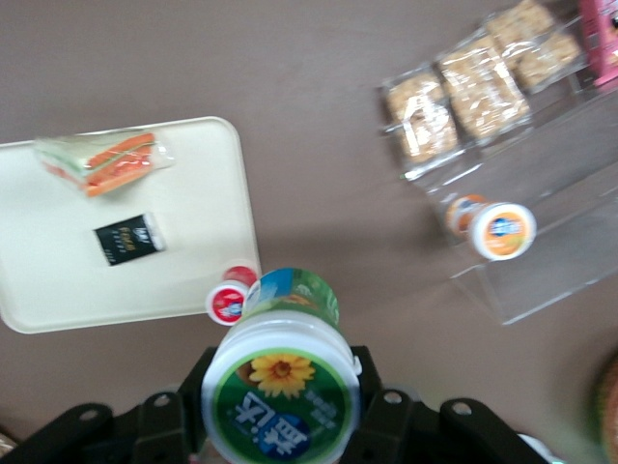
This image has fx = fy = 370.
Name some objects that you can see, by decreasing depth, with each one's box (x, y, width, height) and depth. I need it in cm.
1. white tray: [0, 117, 260, 217], 52.8 cm
2. black small packet: [95, 213, 70, 53], 49.9 cm
3. wrapped sandwich: [35, 130, 130, 67], 40.8 cm

